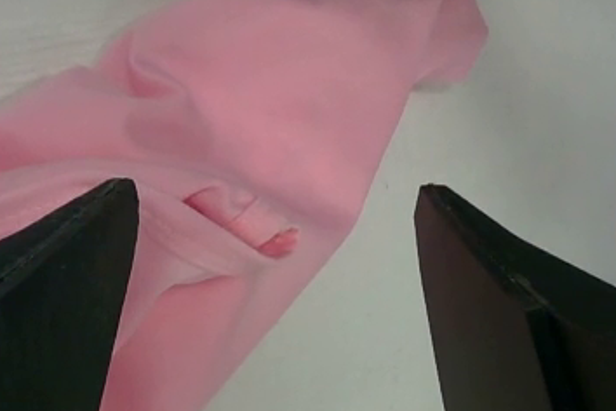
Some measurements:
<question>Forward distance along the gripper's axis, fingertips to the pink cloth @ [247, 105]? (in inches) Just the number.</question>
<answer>4.2</answer>
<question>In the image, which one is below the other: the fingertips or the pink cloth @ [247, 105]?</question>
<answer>the fingertips</answer>
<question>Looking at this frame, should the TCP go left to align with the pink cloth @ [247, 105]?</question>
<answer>yes</answer>
